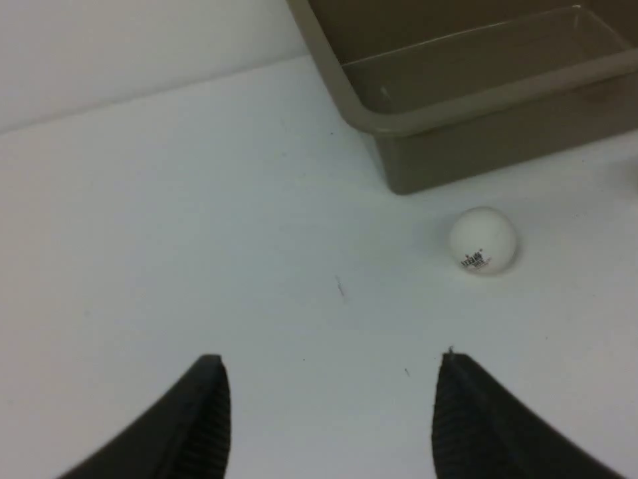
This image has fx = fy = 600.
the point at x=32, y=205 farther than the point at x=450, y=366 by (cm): 36
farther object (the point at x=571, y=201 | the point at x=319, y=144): point at x=319, y=144
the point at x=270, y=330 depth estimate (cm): 37
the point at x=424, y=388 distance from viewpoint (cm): 34
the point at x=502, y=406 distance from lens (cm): 9
